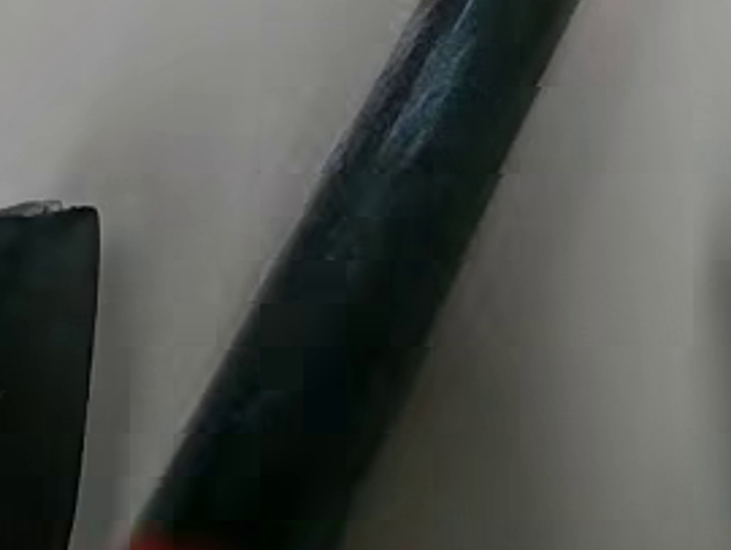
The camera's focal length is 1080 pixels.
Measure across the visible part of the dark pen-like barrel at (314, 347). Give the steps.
True size ≈ 1.6 cm
Edge pixels: (250, 316), (403, 391)
Apparent size = √((403 − 250)² + (391 − 316)²) = 170 px
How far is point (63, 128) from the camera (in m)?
0.12
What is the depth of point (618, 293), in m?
0.11
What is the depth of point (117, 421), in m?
0.10
